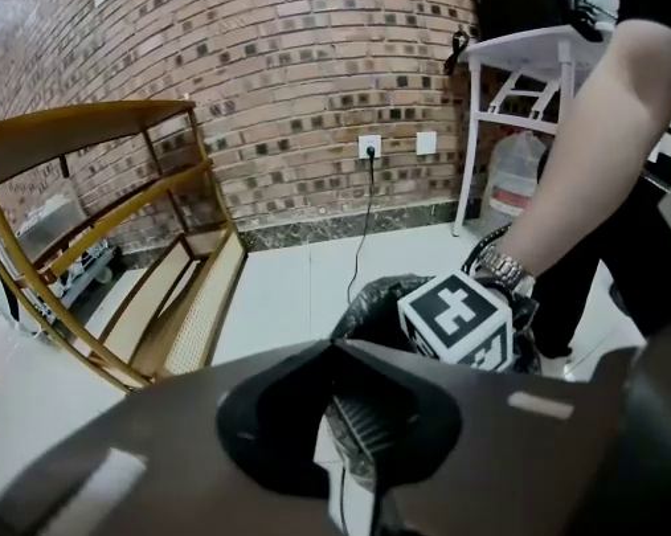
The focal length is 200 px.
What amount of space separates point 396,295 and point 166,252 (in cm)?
88.1

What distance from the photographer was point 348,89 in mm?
542

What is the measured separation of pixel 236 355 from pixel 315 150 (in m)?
0.751

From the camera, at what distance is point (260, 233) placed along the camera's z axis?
2.855ft

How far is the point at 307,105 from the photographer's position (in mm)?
566

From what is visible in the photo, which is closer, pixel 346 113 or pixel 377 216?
pixel 346 113

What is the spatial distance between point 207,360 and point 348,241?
0.715m

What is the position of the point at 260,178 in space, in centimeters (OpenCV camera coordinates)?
(-30.4, -35.9, 72.0)

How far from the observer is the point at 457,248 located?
78.3cm

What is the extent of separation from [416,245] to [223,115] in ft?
3.061

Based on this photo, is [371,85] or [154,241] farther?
[154,241]

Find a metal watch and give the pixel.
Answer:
(506, 270)

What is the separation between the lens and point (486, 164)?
2.455ft

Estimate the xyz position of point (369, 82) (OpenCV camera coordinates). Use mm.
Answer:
(130, -649, 531)

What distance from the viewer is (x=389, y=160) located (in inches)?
28.64

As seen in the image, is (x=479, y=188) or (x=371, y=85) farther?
(x=479, y=188)

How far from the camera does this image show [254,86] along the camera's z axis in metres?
0.498

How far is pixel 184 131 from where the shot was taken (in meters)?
0.550
